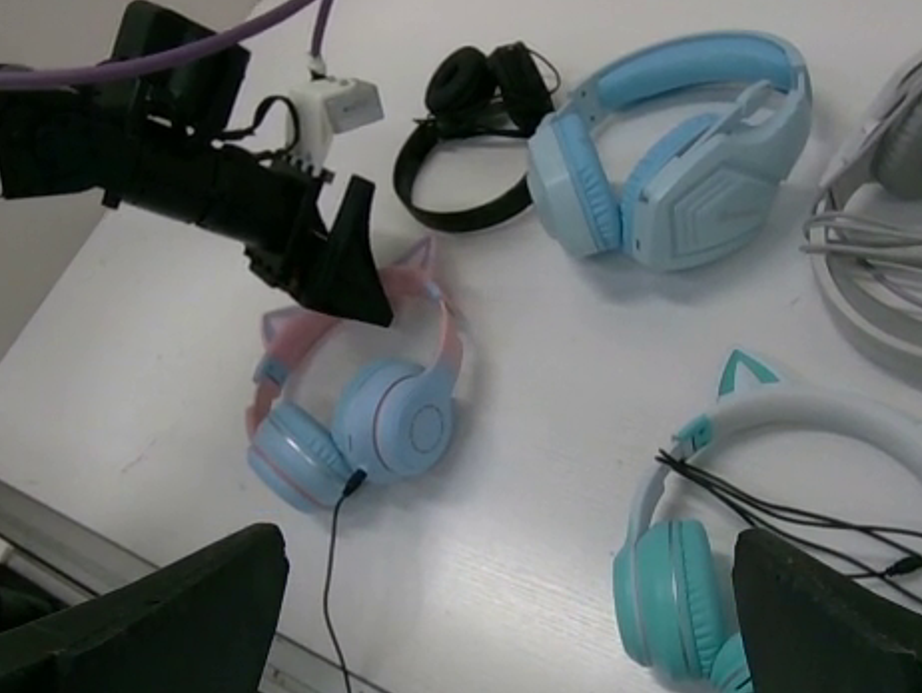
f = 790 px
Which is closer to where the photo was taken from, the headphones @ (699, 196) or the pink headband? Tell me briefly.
It looks like the headphones is nearer.

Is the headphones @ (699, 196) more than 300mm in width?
no

